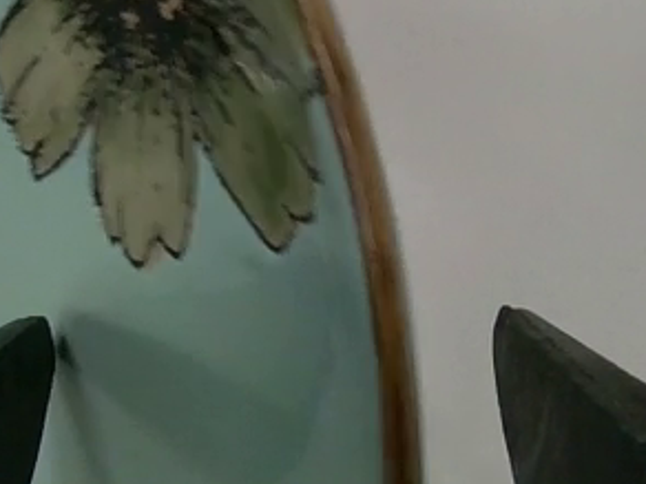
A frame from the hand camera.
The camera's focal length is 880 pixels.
[request] Need depth of the surface at (80,164) from the camera.
[reply] 13.0 cm
[request] is the surface at (459,253) further away than 60 cm from cam
Reply YES or NO.
[reply] NO
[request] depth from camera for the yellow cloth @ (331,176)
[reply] No yellow cloth in view, so I can't say.
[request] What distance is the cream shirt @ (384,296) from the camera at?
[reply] This image doesn't seem to have a cream shirt in it.
